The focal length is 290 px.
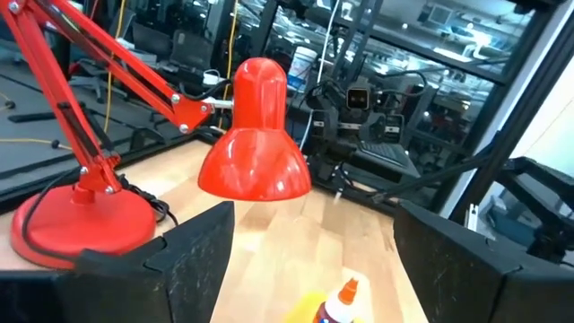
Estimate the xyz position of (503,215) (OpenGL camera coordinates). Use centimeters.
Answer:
(223.2, -53.2, -299.9)

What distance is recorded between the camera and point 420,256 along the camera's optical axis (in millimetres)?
88

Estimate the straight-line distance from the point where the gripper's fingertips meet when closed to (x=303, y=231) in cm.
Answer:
45.7

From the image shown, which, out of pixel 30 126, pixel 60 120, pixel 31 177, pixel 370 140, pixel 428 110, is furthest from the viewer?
pixel 428 110

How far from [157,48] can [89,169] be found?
8.076ft

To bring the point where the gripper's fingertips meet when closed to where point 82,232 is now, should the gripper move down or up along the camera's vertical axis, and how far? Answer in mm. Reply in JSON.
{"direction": "down", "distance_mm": 58}

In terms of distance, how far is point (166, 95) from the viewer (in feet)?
1.029

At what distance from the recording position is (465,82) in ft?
11.493

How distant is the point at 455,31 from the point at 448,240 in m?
4.209

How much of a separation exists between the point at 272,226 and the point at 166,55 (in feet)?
7.926

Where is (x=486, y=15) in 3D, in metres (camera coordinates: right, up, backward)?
(2.279, 1.728, -3.325)

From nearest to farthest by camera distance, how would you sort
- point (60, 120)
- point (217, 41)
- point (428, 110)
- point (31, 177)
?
point (60, 120) < point (31, 177) < point (217, 41) < point (428, 110)

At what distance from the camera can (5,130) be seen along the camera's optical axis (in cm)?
220.7

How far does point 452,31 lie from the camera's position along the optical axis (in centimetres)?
345.1

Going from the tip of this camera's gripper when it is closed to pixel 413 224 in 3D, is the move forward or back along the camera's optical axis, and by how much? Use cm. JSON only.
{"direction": "back", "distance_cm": 1.9}

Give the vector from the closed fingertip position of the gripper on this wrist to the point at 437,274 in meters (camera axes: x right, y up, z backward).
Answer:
(0.030, -0.011, 0.030)

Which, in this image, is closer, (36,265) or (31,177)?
(36,265)

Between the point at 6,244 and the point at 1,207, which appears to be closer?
the point at 6,244

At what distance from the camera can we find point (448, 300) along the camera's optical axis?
7.5cm

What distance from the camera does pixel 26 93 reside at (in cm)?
294.3

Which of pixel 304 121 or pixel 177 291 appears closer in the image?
pixel 177 291

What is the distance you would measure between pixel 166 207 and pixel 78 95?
3834 millimetres

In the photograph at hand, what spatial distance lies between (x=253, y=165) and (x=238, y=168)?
0.048 ft

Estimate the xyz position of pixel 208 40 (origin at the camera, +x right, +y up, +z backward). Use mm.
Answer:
(-846, 1289, -3005)

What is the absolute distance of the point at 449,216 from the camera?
0.762 metres

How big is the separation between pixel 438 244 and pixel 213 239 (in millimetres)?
62

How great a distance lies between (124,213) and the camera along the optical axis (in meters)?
0.381
